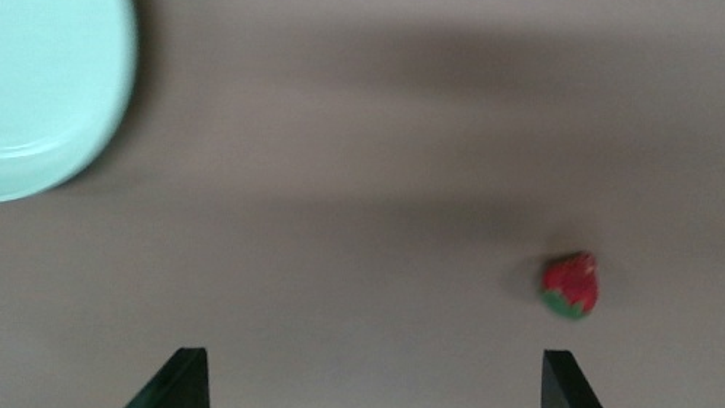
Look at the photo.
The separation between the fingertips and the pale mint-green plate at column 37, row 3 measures 24.0 centimetres.
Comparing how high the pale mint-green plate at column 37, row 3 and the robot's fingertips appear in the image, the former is higher.
